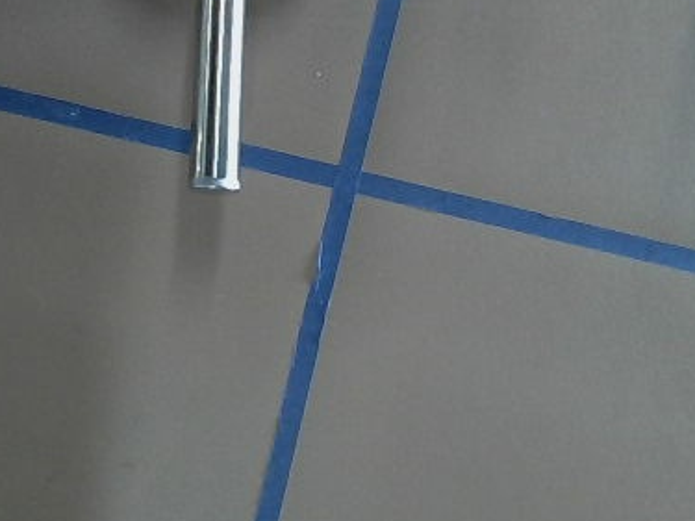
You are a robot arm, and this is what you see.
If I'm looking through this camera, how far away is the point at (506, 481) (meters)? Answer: 0.384 m
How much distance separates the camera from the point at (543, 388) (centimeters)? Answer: 38.4 cm
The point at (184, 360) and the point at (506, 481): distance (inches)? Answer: 5.9 in
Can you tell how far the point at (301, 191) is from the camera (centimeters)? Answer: 36.1 cm
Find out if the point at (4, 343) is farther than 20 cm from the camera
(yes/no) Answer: Yes
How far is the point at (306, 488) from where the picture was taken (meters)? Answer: 0.371 m
